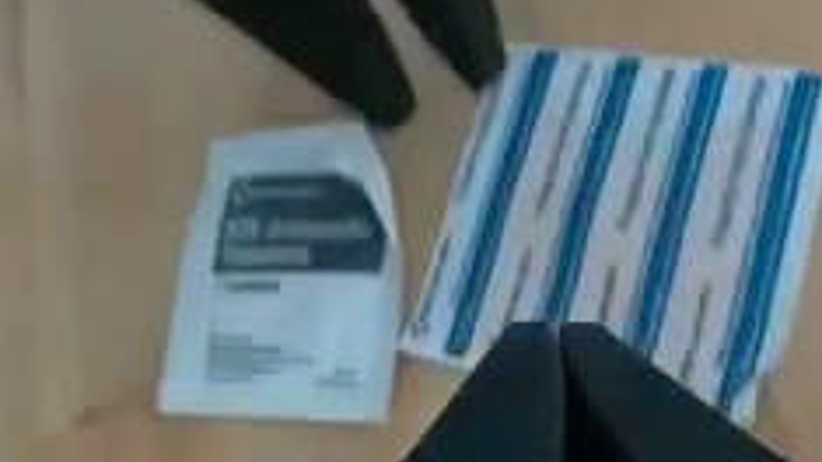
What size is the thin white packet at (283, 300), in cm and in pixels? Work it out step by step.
True size: about 5.6 cm
Endpoints: (278, 419), (291, 129)
Apparent size = sqrt((291 - 278)^2 + (419 - 129)^2) = 290 px
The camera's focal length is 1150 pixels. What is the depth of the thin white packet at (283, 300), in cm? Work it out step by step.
Depth = focal length * true size / apparent size = 1150 * 5.6 / 290 = 22.2 cm
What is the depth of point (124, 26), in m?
0.26
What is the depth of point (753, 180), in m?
0.18
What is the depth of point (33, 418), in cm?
22.8
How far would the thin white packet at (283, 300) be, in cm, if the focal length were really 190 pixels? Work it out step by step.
Depth = focal length * true size / apparent size = 190 * 5.6 / 290 = 3.7 cm
